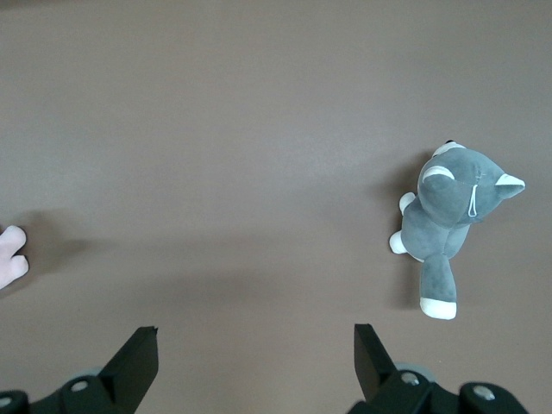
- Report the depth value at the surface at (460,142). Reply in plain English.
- The distance from the camera to the surface at (460,142) is 0.598 meters.
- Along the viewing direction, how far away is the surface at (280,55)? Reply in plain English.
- The surface at (280,55) sits 0.592 meters from the camera.
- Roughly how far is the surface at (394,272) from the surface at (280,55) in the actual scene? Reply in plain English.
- The distance of the surface at (394,272) from the surface at (280,55) is about 0.444 meters.
